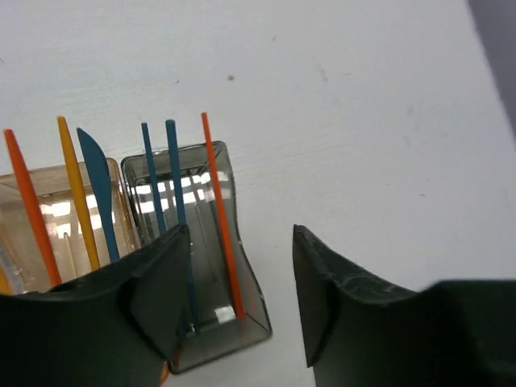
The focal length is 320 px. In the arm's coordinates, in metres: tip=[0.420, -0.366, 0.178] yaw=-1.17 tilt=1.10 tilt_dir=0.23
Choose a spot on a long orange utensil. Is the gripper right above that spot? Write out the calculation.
Long orange utensil: pixel (22, 175)
Spot straight below the gripper: (192, 244)
Error right in the picture ≈ -0.123 m
Error up in the picture ≈ 0.040 m
Picture right, in the arm's axes = (cos(yaw), sin(yaw)) = (cos(-1.17), sin(-1.17)) = (0.390, -0.921)
Picture up, in the arm's axes = (-sin(yaw), cos(yaw)) = (0.921, 0.390)
Move = error right * picture right + error up * picture up = -0.123 * (0.390, -0.921) + 0.040 * (0.921, 0.390) = (-0.011, 0.129) m
Goal = tip + move = (0.420, -0.366) + (-0.011, 0.129) = (0.409, -0.237) m
Distance to move = sqrt((-0.011)^2 + 0.129^2) = 0.129 m
Lined up (within 0.02 m)? 0.129 >= 0.02, so no
